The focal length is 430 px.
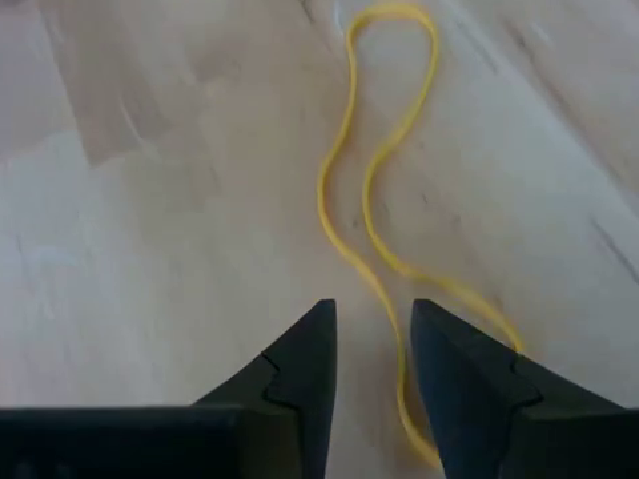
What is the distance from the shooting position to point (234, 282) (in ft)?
0.398

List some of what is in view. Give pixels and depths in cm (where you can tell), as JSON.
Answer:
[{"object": "counter", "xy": [108, 200], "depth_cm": 13.7}, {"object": "yellow rubber band", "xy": [366, 174]}]

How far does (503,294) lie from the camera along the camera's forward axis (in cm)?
10.9

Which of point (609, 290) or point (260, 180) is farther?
point (260, 180)

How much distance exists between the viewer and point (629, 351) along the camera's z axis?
0.099 m

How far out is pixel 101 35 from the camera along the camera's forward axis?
163mm

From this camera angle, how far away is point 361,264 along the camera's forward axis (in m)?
0.117

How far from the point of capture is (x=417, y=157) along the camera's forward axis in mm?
125

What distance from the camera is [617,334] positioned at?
3.97 inches

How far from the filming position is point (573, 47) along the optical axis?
13.0 cm

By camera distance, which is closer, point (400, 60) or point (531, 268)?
point (531, 268)

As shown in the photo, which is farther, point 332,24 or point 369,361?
point 332,24

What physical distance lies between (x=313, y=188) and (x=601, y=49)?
98 millimetres

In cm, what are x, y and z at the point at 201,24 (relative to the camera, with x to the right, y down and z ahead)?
(-4.2, -7.7, 15.6)

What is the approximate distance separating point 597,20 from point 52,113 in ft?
0.601

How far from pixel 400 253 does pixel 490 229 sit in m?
0.025

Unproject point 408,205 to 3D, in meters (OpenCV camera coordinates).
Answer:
(0.025, -0.010, 0.121)

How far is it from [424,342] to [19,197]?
135 mm
